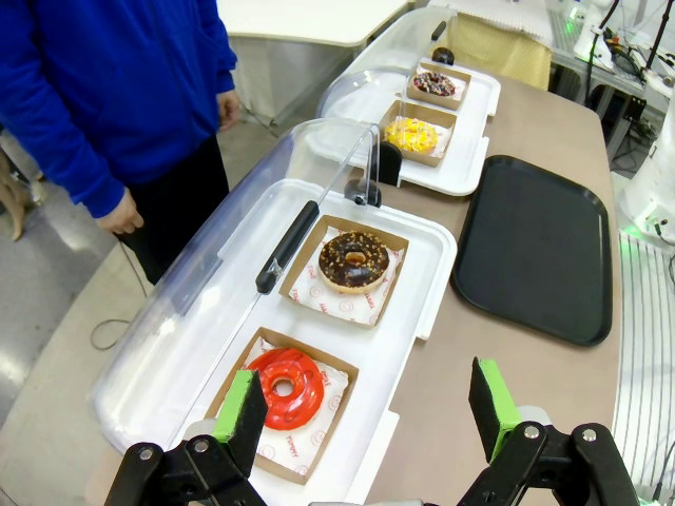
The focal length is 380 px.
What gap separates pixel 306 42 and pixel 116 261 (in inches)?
51.70

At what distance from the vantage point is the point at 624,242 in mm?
677

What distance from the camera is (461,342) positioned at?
1.529 ft

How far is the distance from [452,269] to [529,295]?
0.123 m

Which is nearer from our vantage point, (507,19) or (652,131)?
(507,19)

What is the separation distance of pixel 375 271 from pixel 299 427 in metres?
0.218

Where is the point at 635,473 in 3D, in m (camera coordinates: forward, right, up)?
(0.420, 0.497, -0.359)

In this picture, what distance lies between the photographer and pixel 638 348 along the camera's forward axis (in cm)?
54.4

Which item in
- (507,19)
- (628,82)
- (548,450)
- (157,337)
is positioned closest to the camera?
(548,450)

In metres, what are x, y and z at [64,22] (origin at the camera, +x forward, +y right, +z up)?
(0.375, -0.398, 0.345)

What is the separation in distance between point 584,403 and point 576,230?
0.307m

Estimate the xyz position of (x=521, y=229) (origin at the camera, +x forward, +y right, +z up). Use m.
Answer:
(0.573, 0.299, 0.048)

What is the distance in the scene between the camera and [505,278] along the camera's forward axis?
51.9 cm

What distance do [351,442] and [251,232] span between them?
330mm

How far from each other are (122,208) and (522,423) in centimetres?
71.8

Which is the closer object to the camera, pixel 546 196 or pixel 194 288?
pixel 194 288

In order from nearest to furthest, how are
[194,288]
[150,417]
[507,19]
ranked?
[150,417] < [194,288] < [507,19]

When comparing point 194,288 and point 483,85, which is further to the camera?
point 483,85

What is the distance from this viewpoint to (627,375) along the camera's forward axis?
0.516m

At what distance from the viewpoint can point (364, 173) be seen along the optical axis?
0.572 m

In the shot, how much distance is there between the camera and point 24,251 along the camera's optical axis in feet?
5.480

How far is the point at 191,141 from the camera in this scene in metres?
0.724

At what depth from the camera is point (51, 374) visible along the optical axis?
129.0 cm
